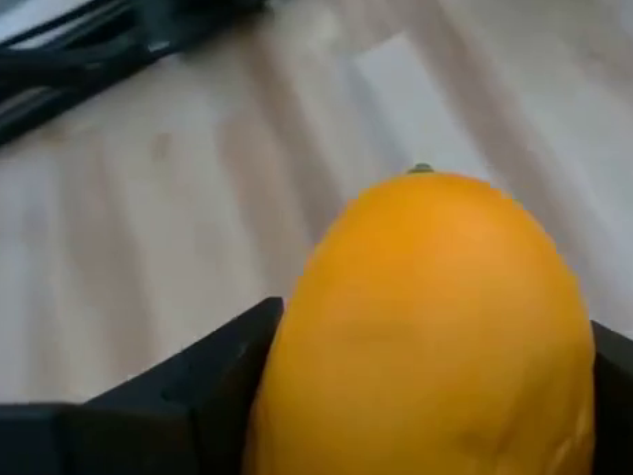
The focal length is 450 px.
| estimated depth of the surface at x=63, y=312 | 36.5 cm |
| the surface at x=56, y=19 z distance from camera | 47.3 cm |
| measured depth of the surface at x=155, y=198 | 37.1 cm |
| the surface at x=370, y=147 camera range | 32.1 cm |
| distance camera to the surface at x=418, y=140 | 31.1 cm |
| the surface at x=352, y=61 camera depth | 35.1 cm |
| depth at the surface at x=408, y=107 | 32.2 cm |
